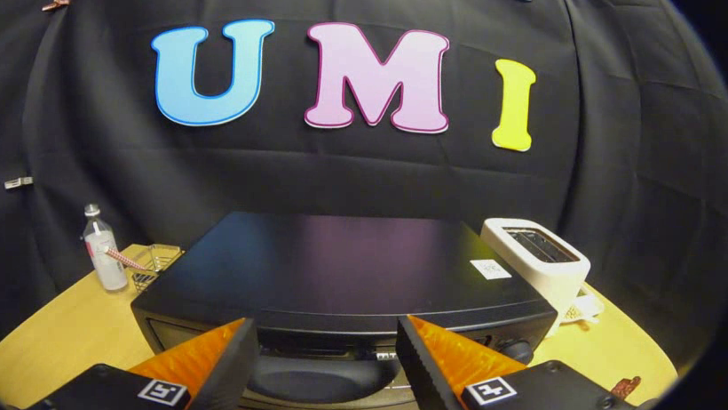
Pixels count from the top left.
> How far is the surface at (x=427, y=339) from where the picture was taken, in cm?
From the lens, the surface at (x=427, y=339) is about 11.8 cm away.
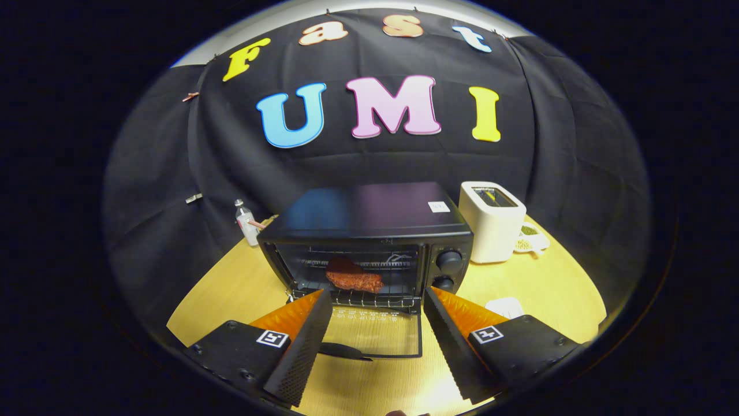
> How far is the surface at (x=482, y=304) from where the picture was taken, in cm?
From the lens, the surface at (x=482, y=304) is about 27.6 cm away.
